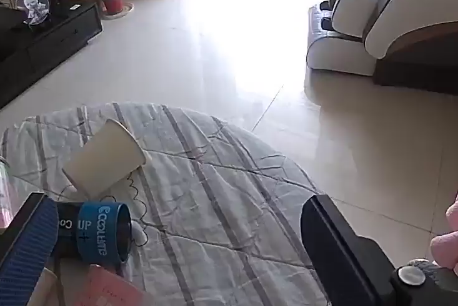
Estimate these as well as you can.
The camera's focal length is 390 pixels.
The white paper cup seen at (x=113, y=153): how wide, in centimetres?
about 6.0 centimetres
